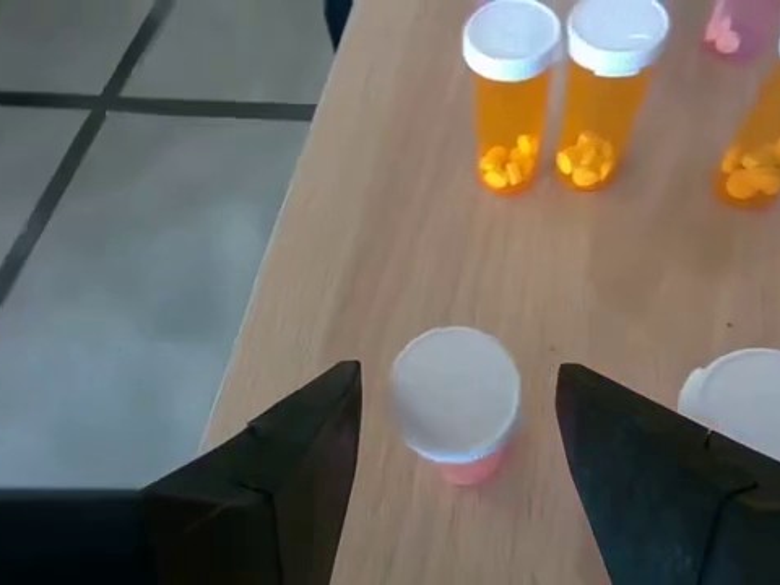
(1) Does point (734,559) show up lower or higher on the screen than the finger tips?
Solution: Lower.
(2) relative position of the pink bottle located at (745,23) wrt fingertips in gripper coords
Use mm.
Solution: Right: 117 millimetres, then up: 86 millimetres, then forward: 132 millimetres.
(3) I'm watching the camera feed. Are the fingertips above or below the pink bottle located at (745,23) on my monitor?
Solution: Below.
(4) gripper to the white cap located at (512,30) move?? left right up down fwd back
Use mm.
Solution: Right: 15 millimetres, then up: 75 millimetres, then forward: 62 millimetres.
